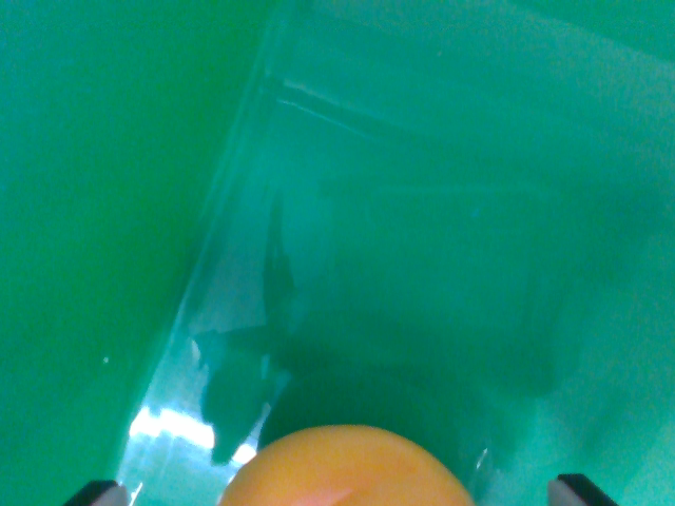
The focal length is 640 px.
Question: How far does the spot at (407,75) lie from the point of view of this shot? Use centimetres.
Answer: 16.3 centimetres

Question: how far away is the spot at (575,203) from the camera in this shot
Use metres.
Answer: 0.163 metres

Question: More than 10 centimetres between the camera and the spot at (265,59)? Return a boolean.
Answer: true

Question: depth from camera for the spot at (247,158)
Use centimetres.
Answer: 16.6 centimetres

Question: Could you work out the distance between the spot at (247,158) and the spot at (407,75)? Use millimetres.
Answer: 46 millimetres

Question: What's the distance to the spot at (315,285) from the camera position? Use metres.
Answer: 0.169 metres

